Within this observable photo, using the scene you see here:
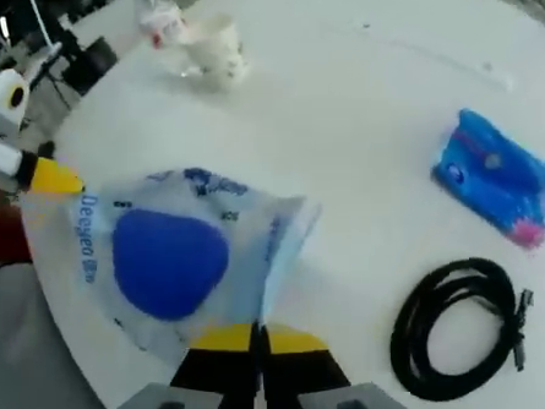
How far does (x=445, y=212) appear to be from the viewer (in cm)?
17.9

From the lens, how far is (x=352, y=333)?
0.522ft

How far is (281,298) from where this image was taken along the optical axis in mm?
182

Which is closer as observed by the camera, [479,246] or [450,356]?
[450,356]

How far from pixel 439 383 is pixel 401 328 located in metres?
0.055

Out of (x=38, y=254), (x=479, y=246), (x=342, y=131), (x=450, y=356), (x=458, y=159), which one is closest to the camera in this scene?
(x=450, y=356)

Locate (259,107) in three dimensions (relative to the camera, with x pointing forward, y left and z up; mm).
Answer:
(274, 14, 108)

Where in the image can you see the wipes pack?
(175, 268)

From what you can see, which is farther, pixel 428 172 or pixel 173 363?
pixel 428 172

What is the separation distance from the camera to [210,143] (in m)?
0.266

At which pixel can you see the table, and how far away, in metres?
(375,93), 0.247 metres

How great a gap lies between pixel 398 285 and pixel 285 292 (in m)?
0.083

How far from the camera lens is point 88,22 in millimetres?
1283

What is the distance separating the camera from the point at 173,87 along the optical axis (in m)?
0.341

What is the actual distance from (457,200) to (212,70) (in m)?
0.291

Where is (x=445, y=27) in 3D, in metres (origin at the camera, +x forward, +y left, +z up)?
(0.287, -0.295, 0.298)

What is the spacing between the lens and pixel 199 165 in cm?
25.6

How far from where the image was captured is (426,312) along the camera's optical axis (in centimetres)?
14.5

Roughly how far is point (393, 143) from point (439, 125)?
0.061 m
